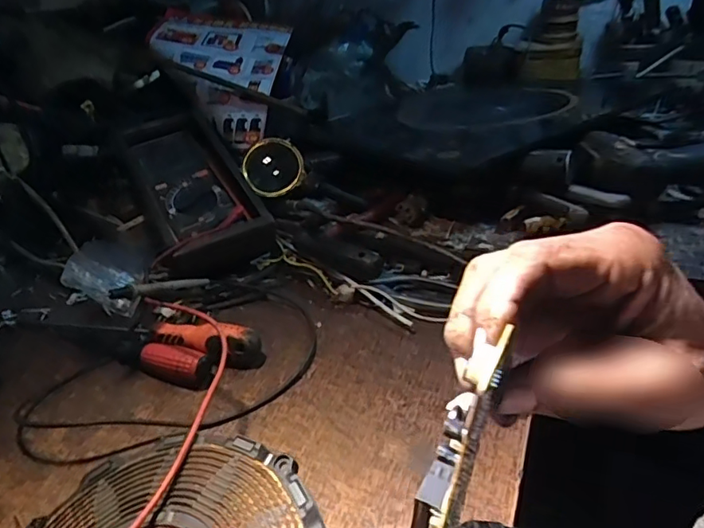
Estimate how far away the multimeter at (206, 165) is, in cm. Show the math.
Edge pixels: (171, 116), (228, 272)
Physical size: about 17.9 cm
Size in pixels = sqrt((228 - 171)^2 + (272 - 116)^2) = 166 px
Focal length: about 540 px
Depth = focal length * physical size / size in pixels = 540 * 17.9 / 166 = 58.2 cm
